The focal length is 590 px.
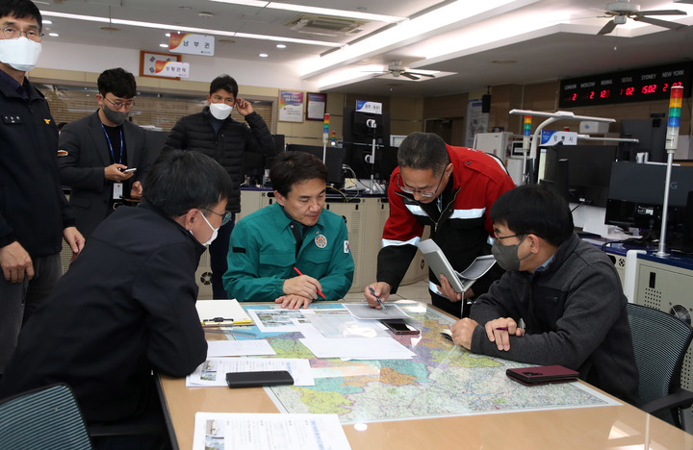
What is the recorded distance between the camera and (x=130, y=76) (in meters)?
3.20

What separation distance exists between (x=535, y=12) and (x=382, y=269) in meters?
5.16

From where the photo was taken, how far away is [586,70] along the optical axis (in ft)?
27.3

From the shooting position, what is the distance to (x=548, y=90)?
30.5 ft

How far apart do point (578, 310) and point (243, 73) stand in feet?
35.5

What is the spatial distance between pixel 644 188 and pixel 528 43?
3720mm

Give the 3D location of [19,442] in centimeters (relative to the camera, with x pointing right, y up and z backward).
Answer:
(-56, -38, -101)

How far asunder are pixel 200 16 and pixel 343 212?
416 centimetres

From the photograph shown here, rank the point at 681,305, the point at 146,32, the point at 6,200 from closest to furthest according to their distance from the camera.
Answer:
the point at 6,200 < the point at 681,305 < the point at 146,32

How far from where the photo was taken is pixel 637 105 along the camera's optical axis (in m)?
7.87

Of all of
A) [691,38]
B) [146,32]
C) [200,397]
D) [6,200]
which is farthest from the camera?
[146,32]

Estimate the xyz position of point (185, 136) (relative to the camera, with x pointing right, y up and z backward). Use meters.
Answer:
(-1.03, 0.57, -3.75)

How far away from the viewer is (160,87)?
11.2 metres

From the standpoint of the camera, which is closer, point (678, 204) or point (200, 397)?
point (200, 397)

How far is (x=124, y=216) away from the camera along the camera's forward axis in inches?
58.4

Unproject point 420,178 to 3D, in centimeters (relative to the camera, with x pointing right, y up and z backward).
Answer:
(27, 17, -213)

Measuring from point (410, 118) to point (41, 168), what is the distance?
36.4ft

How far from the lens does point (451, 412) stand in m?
1.25

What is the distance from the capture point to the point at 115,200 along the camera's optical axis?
10.6 feet

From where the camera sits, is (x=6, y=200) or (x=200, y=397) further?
(x=6, y=200)

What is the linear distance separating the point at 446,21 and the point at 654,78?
2801mm

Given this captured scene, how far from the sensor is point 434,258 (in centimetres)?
200

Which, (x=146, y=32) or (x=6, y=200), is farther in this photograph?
(x=146, y=32)
